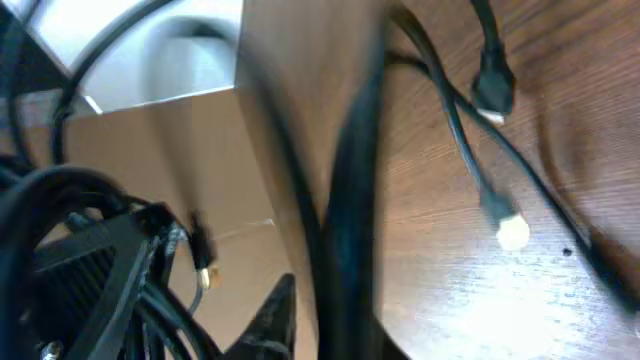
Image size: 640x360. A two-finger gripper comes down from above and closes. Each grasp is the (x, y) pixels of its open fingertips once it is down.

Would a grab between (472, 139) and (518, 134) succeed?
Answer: No

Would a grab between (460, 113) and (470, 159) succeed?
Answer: No

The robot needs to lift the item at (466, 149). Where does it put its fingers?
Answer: [[452, 149], [486, 141]]

